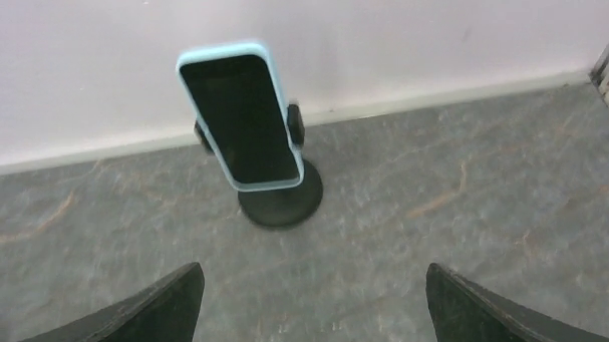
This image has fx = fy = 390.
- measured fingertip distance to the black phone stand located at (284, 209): 13.7 inches.
